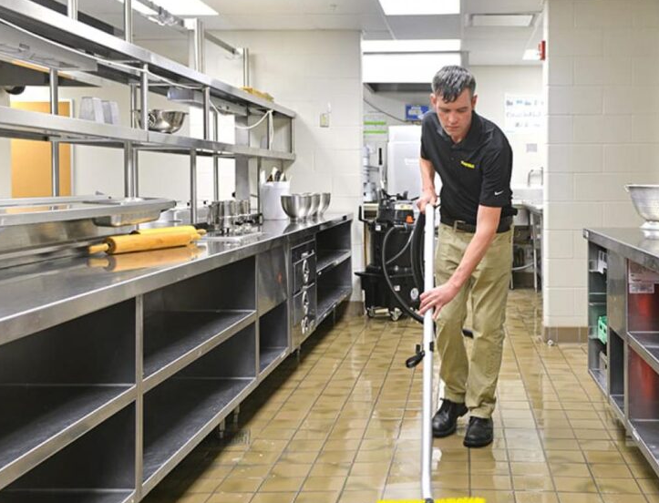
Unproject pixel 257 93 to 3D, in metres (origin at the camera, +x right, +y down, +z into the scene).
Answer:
(-0.56, -1.23, 6.83)

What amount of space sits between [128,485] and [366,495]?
3.06 ft

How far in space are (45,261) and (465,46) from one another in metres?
6.60

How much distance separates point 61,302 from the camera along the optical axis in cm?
209

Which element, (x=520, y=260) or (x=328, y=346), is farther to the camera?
(x=520, y=260)

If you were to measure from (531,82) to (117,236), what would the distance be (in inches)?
311

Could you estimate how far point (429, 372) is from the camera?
9.27 feet

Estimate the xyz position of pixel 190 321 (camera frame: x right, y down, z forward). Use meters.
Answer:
(-0.63, 0.32, 4.02)

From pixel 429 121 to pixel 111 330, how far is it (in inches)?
67.3

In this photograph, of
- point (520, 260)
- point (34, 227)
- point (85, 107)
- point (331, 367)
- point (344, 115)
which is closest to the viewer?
point (34, 227)

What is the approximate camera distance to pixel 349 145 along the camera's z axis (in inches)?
308

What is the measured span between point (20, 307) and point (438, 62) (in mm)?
8586

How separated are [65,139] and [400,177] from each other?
22.5 ft

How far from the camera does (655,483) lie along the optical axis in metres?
3.15

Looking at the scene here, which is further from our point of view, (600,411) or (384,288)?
(384,288)

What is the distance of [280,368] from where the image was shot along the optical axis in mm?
5374

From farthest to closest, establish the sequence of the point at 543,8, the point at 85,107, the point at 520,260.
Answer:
1. the point at 520,260
2. the point at 543,8
3. the point at 85,107

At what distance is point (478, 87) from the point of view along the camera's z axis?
34.0 feet

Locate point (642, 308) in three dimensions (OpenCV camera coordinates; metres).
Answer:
(1.22, 0.22, 3.36)

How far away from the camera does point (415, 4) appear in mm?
6940

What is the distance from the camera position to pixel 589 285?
4274 mm

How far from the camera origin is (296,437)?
3.86 m
